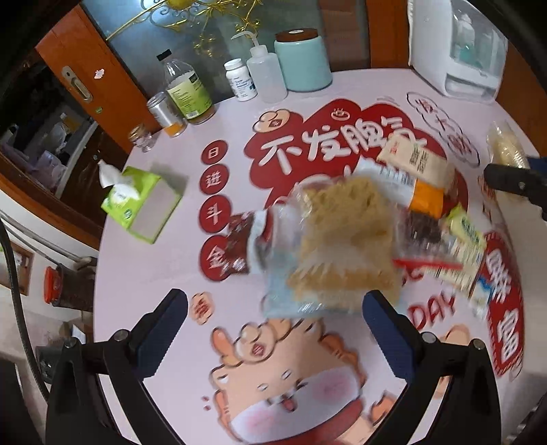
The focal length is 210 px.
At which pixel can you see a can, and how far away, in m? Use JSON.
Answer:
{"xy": [168, 113], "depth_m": 0.372}

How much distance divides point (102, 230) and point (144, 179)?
1.02m

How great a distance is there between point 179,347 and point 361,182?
0.965 feet

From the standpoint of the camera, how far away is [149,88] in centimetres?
37.3

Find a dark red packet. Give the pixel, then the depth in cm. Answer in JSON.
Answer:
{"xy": [243, 243], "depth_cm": 24.6}

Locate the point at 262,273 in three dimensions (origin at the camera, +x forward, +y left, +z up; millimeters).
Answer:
(241, 11, -48)

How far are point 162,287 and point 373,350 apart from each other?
28.4 centimetres

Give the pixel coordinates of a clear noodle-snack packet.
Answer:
(341, 240)

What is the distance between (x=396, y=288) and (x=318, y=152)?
0.719ft

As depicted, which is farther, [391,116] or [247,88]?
[247,88]

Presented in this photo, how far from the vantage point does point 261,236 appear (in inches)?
9.90

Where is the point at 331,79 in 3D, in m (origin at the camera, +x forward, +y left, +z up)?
(0.365, -0.132, 0.340)

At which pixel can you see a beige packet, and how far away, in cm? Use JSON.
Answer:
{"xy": [410, 157], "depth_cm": 23.8}

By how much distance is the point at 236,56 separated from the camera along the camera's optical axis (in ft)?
1.18

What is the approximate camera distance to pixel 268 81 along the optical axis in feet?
1.12

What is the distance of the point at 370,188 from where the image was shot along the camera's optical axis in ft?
0.64

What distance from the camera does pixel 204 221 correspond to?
295mm

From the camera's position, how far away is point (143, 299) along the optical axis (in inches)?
10.60

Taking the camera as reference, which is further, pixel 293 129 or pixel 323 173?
pixel 293 129

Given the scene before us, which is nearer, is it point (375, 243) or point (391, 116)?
point (375, 243)

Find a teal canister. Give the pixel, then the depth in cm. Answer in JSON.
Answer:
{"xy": [302, 62], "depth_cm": 30.5}

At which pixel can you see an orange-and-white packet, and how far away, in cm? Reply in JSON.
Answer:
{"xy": [413, 188], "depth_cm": 21.5}

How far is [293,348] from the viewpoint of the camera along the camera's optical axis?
0.20 meters
